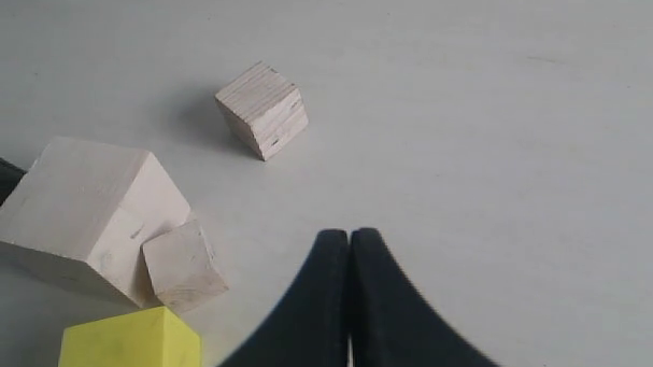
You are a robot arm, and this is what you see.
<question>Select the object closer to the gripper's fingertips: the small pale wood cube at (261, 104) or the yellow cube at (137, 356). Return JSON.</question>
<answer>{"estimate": "yellow cube"}</answer>
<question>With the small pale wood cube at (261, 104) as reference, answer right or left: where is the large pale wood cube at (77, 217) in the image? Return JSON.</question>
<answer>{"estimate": "left"}</answer>
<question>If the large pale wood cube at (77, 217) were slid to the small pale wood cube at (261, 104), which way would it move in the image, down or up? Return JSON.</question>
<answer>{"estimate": "up"}</answer>
